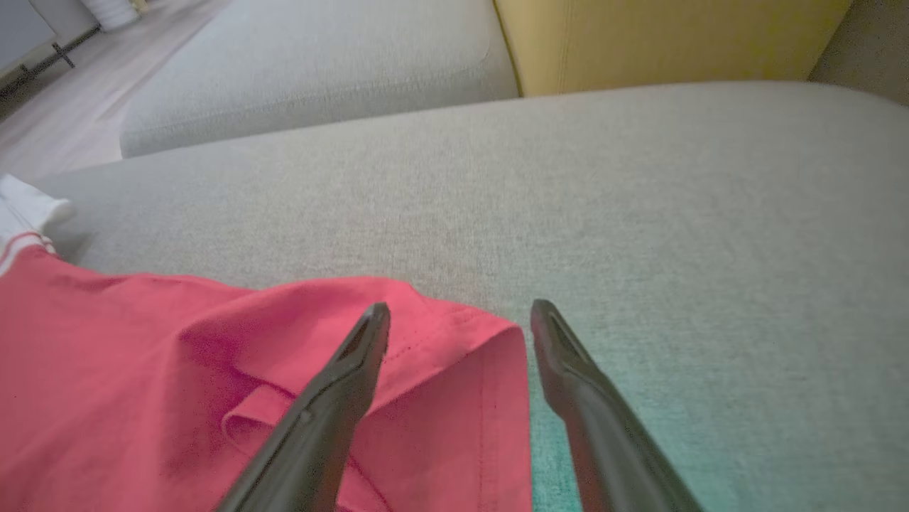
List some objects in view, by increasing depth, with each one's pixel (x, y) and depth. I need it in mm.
1. gray sofa: [733, 257]; 157 mm
2. yellow cushion: [557, 46]; 358 mm
3. gray sofa: [260, 66]; 442 mm

